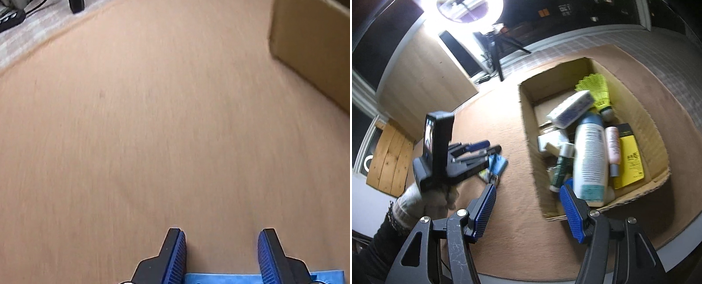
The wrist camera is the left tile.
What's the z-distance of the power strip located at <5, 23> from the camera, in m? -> 0.289 metres, roughly.
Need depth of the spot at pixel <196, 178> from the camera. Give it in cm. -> 13.2 centimetres.
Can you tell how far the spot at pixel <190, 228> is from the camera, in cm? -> It's about 12.0 centimetres away.
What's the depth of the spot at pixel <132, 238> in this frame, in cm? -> Somewhere near 12.2 centimetres.
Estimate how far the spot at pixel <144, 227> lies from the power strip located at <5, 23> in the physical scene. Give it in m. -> roughly 0.335 metres
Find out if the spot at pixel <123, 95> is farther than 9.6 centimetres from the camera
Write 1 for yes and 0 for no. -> 1
